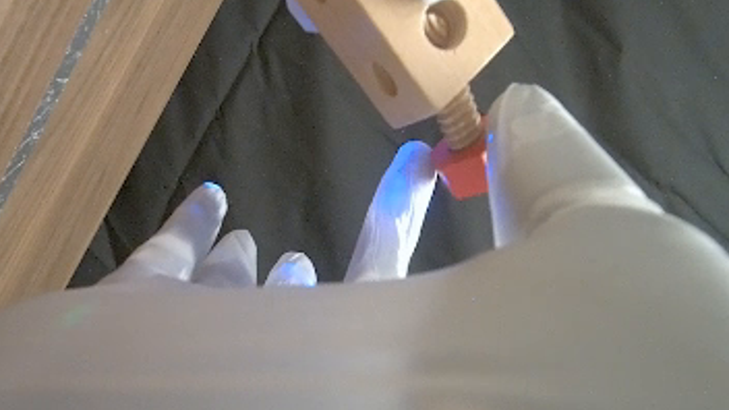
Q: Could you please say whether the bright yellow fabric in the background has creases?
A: The fabric is actually black, and it has creases.
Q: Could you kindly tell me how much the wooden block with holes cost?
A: I'm sorry, but I can't tell the block's price from the photo.
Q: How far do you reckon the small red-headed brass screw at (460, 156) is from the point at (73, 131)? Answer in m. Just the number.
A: 0.291
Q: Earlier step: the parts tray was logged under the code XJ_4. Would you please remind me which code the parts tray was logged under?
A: The code was XJ_4.
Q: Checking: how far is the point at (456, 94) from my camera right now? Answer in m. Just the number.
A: 0.126
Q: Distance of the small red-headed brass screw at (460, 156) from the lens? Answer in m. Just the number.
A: 0.140
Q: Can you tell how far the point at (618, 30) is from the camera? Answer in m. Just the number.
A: 0.660
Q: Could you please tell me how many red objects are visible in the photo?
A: There is one red object visible.
